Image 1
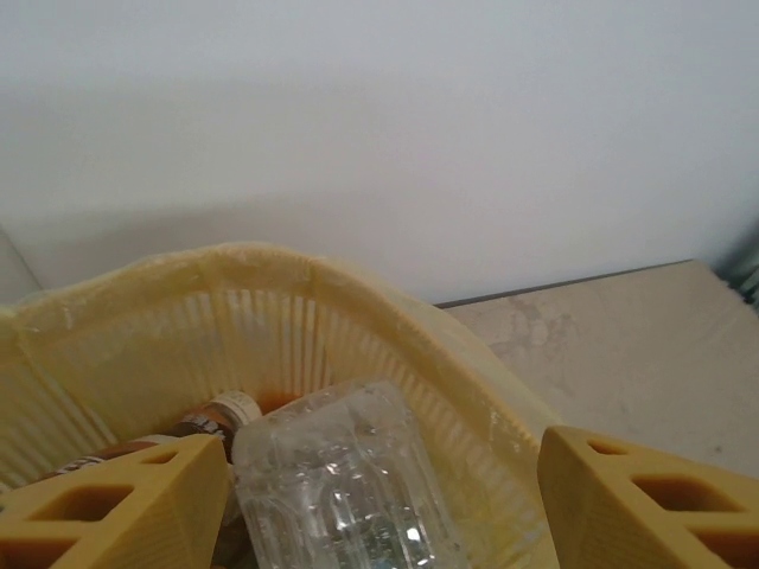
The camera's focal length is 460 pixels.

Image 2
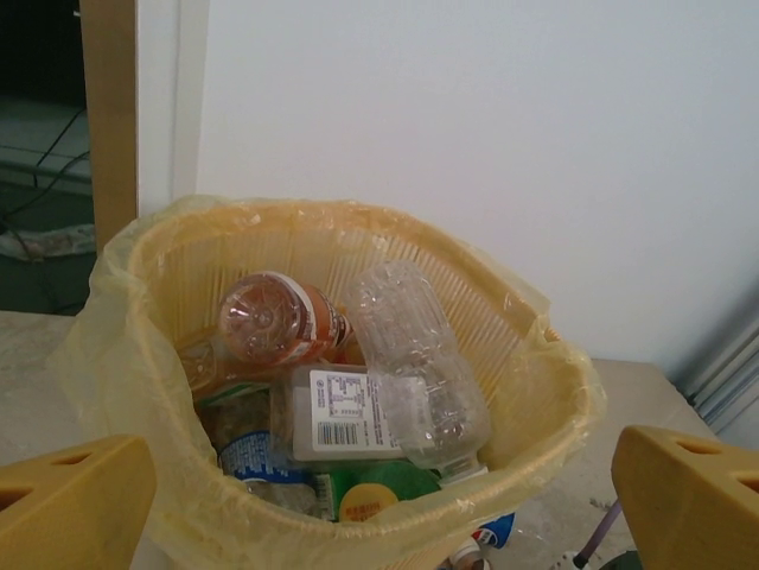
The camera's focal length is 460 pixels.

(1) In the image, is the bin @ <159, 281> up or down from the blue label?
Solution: up
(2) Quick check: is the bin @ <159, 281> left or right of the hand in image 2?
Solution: left
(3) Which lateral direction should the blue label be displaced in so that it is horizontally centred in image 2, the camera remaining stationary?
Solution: right
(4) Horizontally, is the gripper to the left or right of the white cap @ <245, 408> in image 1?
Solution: right
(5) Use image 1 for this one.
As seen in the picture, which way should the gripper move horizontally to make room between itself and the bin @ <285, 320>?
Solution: right
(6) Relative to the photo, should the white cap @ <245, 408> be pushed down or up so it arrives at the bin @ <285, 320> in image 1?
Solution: up
